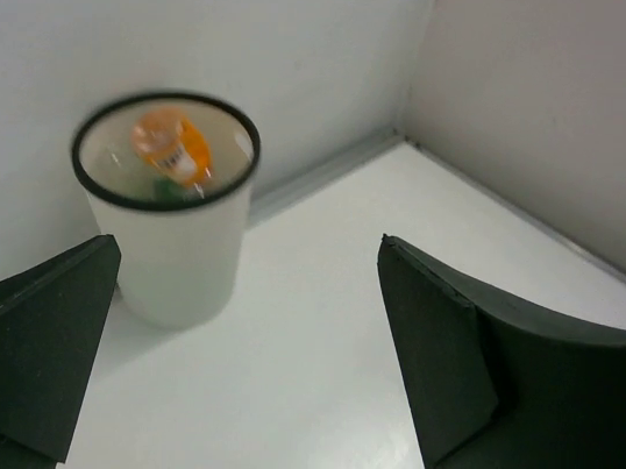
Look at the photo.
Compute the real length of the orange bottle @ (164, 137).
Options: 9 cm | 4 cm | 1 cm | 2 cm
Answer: 9 cm
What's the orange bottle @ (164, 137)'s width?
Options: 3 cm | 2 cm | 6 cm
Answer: 6 cm
